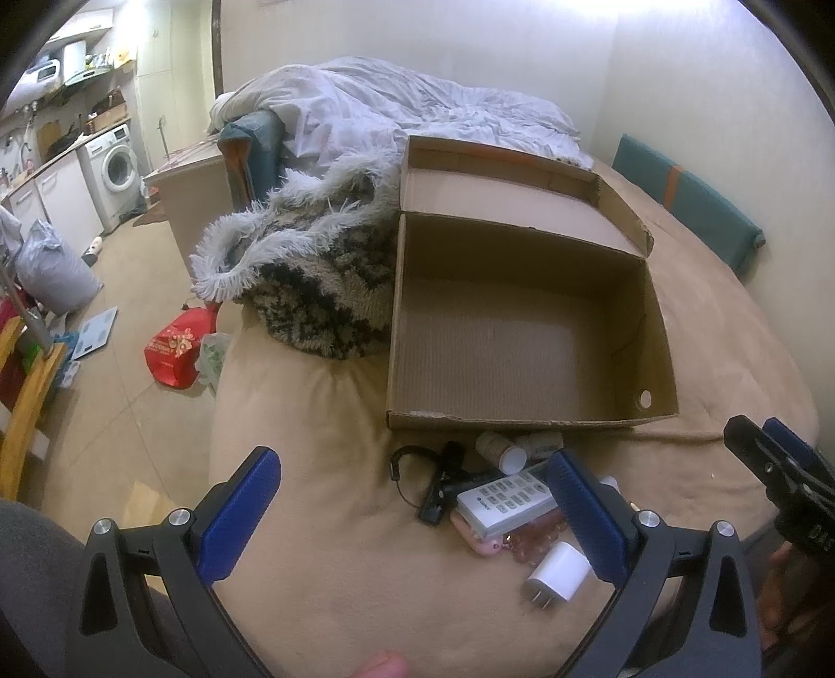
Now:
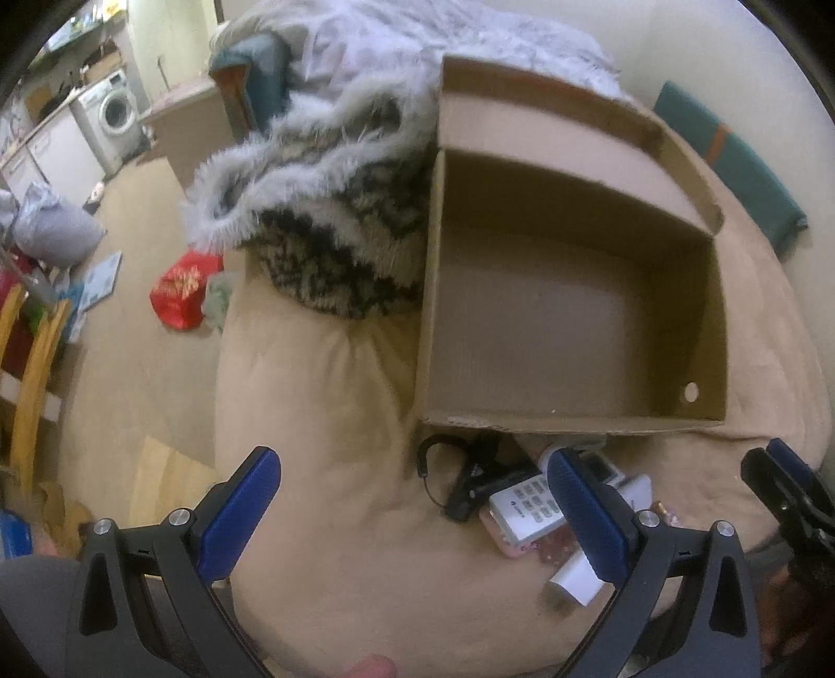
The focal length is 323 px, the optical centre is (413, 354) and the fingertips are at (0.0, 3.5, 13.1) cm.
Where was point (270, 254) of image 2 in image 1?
[267, 303]
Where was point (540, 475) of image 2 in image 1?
[505, 478]
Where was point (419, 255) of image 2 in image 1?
[389, 302]
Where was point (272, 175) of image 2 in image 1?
[270, 236]
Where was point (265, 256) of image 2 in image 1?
[262, 305]
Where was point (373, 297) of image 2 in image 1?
[352, 340]
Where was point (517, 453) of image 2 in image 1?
[481, 463]
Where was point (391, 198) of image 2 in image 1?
[366, 256]
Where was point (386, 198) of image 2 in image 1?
[362, 256]
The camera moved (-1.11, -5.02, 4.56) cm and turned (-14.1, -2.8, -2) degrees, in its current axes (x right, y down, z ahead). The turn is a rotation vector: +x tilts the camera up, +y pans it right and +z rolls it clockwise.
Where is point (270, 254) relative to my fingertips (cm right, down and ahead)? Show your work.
In image 1: (267, 303)
Lens distortion: too large to triangulate
Depth ~ 28.4 cm
Right of the camera ~ -14.1 cm
Down from the camera ~ -9.8 cm
Offset = (right, down, depth) - fingertips = (-14.1, -9.8, 28.4) - (0.0, 3.5, 13.1) = (-14.1, -13.3, 15.3) cm
If I closed now, would that point be between the fingertips? no
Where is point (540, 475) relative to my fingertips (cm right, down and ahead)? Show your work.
In image 1: (505, 478)
Lens distortion: large, but it mostly cancels out here
Without the rotation = (505, 478) rotated by (14.1, 2.8, 2) degrees = (513, 397)
Disparity in y = 397 - 475 = -78 px
Pixels from centre = 397 - 354 = 43 px
Depth = (focal length * move down - pixels from centre * move ahead) / disparity = (323 * (-5.02) - 43 * 4.56) / (-78) = (-1621.46 - 196.08) / (-78) = -1817.54 / (-78) = 23.3 cm
Right of the camera ~ 10.3 cm
Down from the camera ~ 9.9 cm
Offset = (right, down, depth) - fingertips = (10.3, 9.9, 23.3) - (0.0, 3.5, 13.1) = (10.3, 6.4, 10.2) cm
If I closed now, would that point be between the fingertips? no
